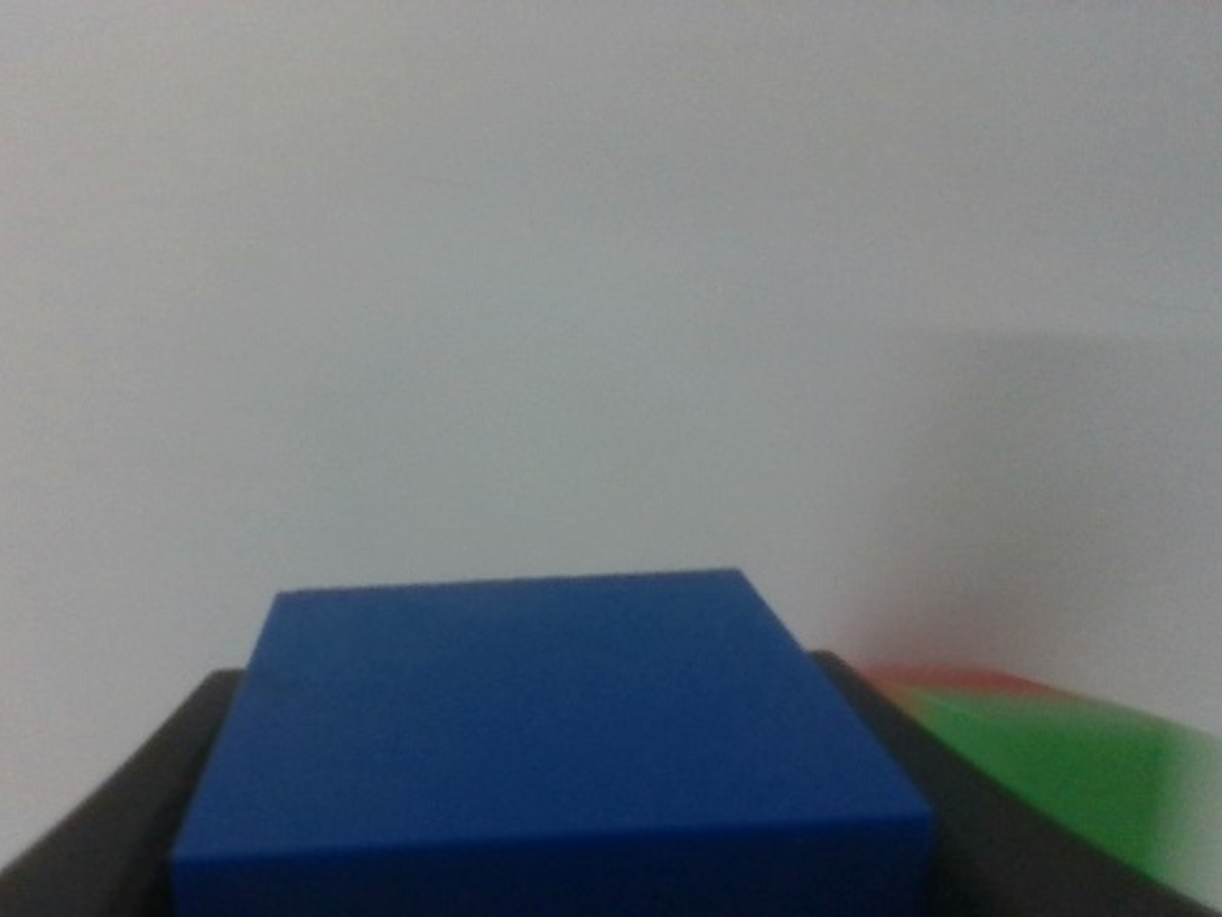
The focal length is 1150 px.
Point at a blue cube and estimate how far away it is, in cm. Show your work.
Location: (518, 747)
Edges: (217, 743), (877, 743)
Size in pixels = 877 - 217 = 660 px
Real size ~ 5.6 cm
Depth = focal length * real size / size in pixels = 1150 * 5.6 / 660 = 9.8 cm
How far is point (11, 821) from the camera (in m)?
0.328
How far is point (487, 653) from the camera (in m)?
0.125
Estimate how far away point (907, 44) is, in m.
0.335
